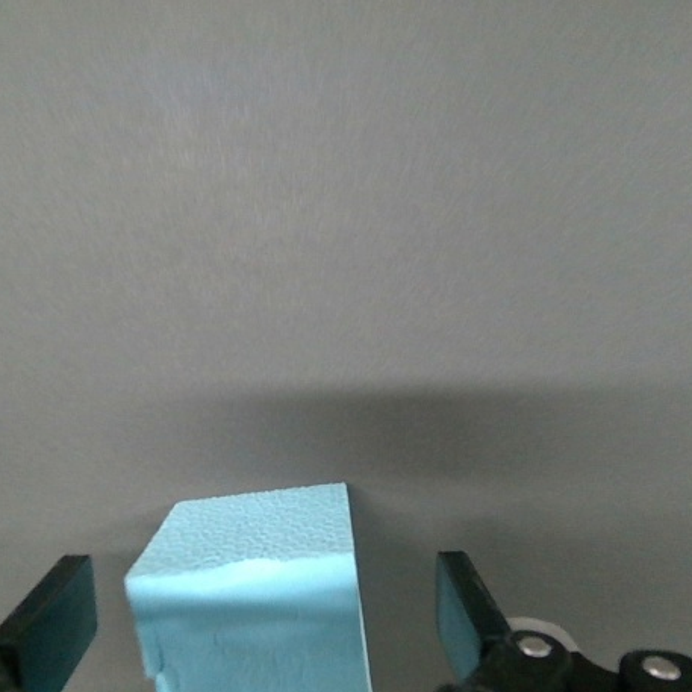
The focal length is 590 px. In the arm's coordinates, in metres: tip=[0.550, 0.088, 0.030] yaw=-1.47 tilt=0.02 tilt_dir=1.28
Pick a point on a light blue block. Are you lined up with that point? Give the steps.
Light blue block: at (244, 597)
Going straight down, the gripper lands at: (267, 591)
Error right in the picture ~ -0.004 m
Error up in the picture ~ 0.009 m
Picture right, in the arm's axes = (cos(yaw), sin(yaw)) = (cos(-1.47), sin(-1.47)) = (0.101, -0.995)
Picture up, in the arm's axes = (-sin(yaw), cos(yaw)) = (0.995, 0.101)
Move = error right * picture right + error up * picture up = -0.004 * (0.101, -0.995) + 0.009 * (0.995, 0.101) = (0.009, 0.005) m
Target = tip + move = (0.550, 0.088) + (0.009, 0.005) = (0.559, 0.093) m
Distance to move = sqrt(0.009**2 + 0.005**2) = 0.010 m
Lined up (within 0.02 m)? 0.010 < 0.02, so yes
